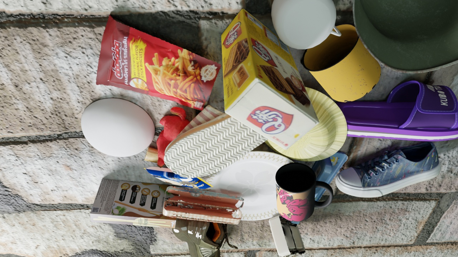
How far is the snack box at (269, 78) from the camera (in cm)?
48.7
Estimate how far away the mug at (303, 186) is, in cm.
69.7
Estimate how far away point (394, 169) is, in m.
0.701
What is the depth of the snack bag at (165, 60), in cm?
59.0
